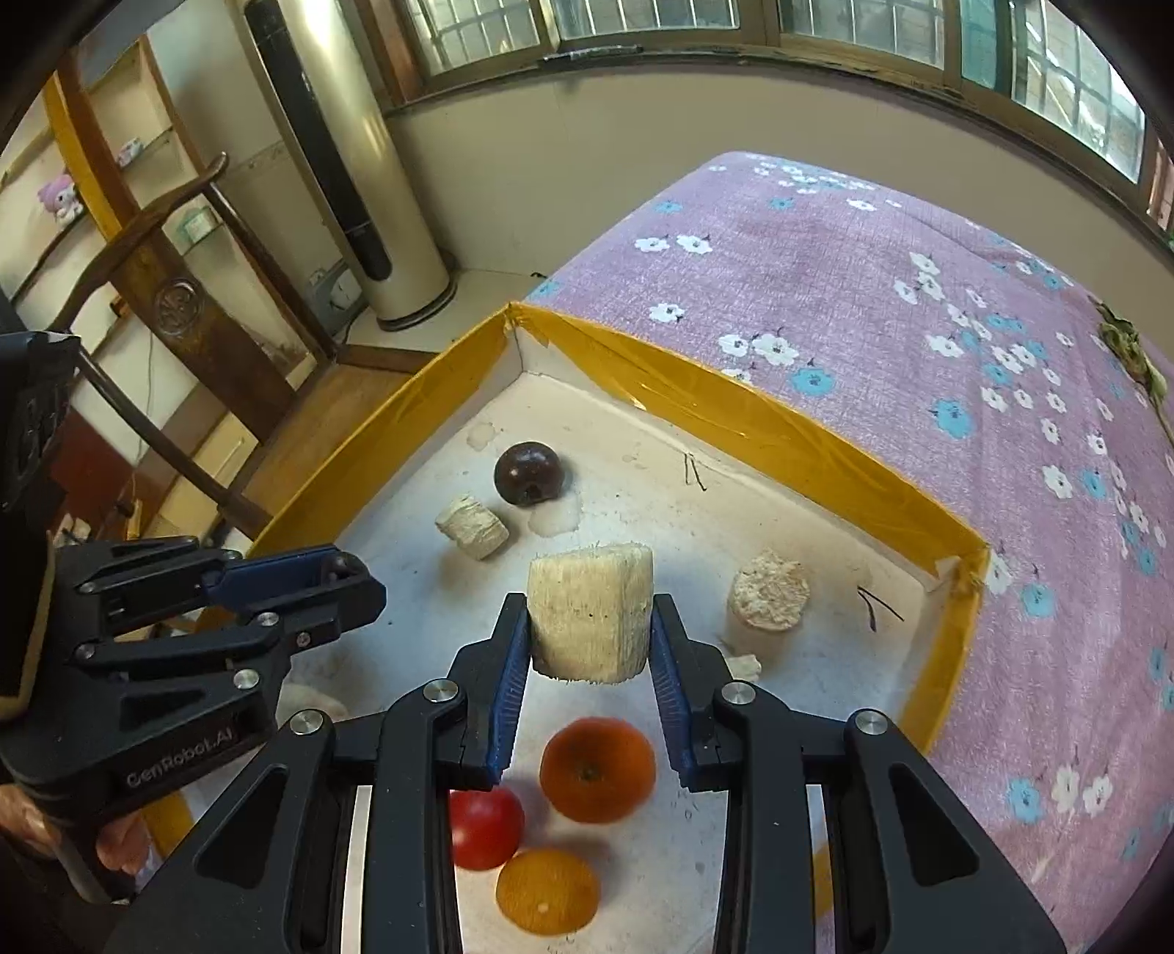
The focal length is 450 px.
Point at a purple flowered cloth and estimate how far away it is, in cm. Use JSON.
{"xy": [880, 279], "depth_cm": 23.7}
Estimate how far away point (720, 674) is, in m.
0.09
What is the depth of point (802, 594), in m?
0.14
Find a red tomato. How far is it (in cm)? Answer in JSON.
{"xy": [487, 828], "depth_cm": 10.5}
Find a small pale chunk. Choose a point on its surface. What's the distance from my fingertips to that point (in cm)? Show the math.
Where the fingertips would meet: pixel (587, 614), depth: about 12.9 cm
Small pale chunk: pixel (472, 525), depth: about 16.3 cm
Ahead = object depth - fingertip depth = 16.3 - 12.9 = 3.4 cm
Right of the fingertips: about -4.2 cm
Down from the fingertips: about -2.3 cm
Straight-line distance = sqrt(ahead^2 + right^2 + down^2) = sqrt(3.4^2 + (-4.2)^2 + (-2.3)^2) = 5.9 cm
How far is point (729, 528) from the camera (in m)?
0.17
